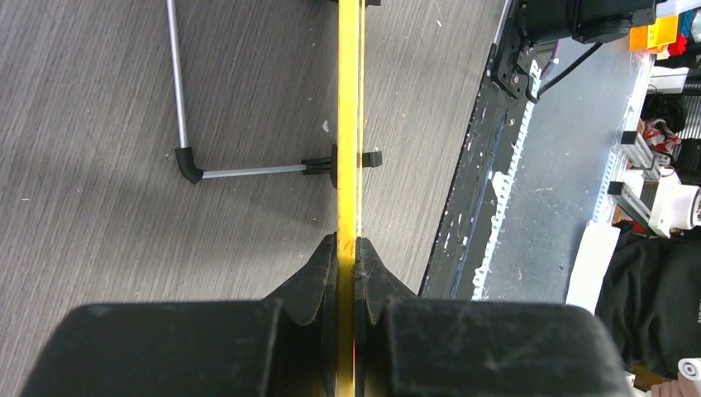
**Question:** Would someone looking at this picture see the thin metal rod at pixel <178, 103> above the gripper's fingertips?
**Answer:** yes

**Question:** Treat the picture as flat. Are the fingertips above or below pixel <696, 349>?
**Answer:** above

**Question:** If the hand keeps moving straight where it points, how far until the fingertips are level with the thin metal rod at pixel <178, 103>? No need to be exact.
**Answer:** about 123mm

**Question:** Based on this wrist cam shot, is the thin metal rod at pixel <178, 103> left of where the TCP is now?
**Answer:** yes

